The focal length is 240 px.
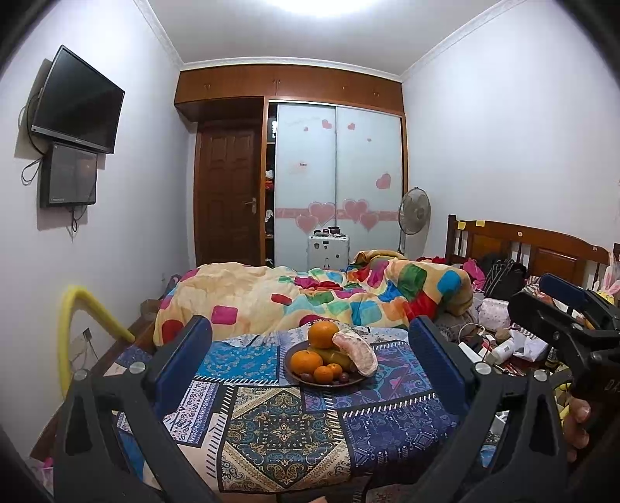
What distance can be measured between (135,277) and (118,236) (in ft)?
1.272

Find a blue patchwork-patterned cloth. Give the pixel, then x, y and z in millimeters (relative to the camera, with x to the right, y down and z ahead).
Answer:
(287,426), at (-37, 275, 294)

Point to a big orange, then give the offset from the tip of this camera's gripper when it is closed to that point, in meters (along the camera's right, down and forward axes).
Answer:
(322,335), offset (0.024, 0.138, 0.327)

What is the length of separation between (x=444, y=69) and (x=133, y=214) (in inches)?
114.45

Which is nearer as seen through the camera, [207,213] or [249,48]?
[249,48]

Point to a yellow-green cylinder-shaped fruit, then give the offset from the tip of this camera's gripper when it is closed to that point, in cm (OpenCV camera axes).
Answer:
[336,358], offset (5.1, 18.4, 31.1)

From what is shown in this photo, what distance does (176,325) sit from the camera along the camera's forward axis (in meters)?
0.728

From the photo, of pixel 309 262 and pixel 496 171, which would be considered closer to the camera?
pixel 496 171

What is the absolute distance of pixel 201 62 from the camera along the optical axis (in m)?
1.807

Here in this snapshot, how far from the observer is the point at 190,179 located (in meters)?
2.639

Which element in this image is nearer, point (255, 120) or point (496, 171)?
point (496, 171)

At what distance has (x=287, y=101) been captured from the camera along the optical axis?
210.2cm

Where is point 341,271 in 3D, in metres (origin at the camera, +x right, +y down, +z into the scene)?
(0.184, 0.135, 1.432)

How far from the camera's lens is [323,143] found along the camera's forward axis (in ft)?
7.388

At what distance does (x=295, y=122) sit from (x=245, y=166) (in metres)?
0.878

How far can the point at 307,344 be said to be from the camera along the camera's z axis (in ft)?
1.763

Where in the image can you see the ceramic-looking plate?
(351, 381)

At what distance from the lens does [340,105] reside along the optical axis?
217.3cm

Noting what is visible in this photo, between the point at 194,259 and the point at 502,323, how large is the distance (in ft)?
10.251

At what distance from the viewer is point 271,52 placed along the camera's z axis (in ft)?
5.951

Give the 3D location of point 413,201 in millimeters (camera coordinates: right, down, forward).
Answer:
(894, -422, 1925)
